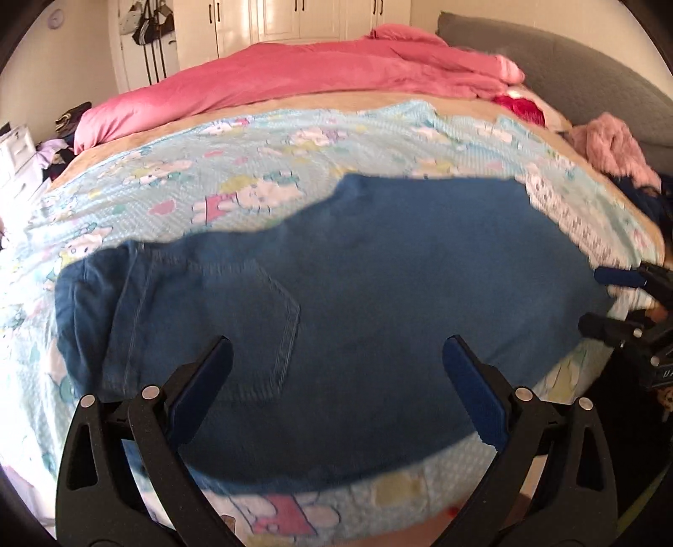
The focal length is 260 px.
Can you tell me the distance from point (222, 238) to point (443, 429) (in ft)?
0.65

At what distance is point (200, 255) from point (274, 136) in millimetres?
273

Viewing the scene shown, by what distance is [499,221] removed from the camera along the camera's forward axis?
21.7 centimetres

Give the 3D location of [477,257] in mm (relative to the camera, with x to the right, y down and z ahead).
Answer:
(113, -9, 187)

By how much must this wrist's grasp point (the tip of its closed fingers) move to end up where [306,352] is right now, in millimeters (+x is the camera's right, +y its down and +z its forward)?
(-16, 11, 5)

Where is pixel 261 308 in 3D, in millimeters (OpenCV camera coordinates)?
(-45, 24, 151)

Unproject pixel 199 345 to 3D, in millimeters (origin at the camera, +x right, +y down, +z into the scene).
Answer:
(-78, 44, 128)

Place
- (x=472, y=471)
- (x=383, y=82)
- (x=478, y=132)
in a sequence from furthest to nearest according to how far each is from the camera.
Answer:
1. (x=383, y=82)
2. (x=478, y=132)
3. (x=472, y=471)

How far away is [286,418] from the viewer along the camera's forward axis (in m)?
0.11

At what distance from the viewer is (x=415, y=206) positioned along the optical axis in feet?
0.74

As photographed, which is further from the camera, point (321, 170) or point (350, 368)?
point (321, 170)

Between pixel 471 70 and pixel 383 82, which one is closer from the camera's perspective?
pixel 383 82

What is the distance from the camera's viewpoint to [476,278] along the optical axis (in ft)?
0.57

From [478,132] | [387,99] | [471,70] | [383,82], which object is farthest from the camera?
[471,70]

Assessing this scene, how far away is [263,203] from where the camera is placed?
9.72 inches

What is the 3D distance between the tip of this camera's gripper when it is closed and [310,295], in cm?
3.8

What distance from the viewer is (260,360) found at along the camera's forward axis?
130mm

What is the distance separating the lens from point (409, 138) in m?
0.37

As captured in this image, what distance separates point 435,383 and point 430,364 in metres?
0.01

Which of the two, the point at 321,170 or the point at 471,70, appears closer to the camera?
the point at 321,170

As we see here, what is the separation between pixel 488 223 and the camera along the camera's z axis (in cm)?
21.5

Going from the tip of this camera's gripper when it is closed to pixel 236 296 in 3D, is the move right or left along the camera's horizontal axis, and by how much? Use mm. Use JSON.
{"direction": "left", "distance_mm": 63}

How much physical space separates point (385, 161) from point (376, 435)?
30.1 cm

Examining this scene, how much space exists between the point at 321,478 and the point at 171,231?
244 mm

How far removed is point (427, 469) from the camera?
105 mm

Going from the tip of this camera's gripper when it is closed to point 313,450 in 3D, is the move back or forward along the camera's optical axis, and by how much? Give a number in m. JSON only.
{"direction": "back", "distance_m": 0.028}

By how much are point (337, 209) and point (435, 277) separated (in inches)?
3.90
